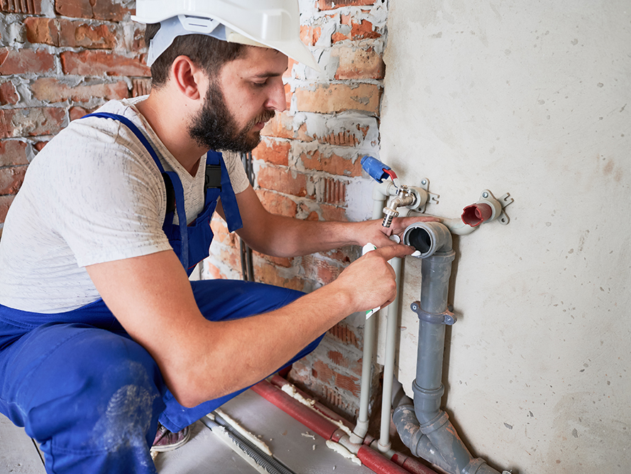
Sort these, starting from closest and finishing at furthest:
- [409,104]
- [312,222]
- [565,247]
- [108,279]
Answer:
[108,279]
[565,247]
[409,104]
[312,222]

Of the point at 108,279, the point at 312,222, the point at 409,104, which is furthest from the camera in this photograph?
the point at 312,222

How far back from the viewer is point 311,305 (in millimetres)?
862

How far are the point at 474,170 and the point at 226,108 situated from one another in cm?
52

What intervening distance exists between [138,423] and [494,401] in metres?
0.76

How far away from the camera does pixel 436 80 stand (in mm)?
952

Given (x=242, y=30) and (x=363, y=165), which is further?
(x=363, y=165)

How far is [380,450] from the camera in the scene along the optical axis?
1.21 meters

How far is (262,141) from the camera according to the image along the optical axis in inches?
54.3

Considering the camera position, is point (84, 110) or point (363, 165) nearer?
point (363, 165)

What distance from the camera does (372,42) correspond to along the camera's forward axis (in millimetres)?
1038

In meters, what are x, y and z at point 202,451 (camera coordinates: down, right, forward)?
(0.58, -0.30, 1.20)

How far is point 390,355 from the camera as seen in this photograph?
1.14 metres

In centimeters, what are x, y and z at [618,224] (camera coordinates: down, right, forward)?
(-2, 52, 79)

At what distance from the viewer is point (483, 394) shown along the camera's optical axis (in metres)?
1.04

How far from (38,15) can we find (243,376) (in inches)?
46.6

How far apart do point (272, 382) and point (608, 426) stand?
0.94 m

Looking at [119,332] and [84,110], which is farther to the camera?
[84,110]

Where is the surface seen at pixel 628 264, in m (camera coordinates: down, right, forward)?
(0.05, 0.54, 0.80)

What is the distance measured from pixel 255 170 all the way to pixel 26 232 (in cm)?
71

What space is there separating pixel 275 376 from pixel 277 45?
105 cm

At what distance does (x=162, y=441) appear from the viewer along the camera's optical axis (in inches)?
47.3

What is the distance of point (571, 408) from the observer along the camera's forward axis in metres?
0.92
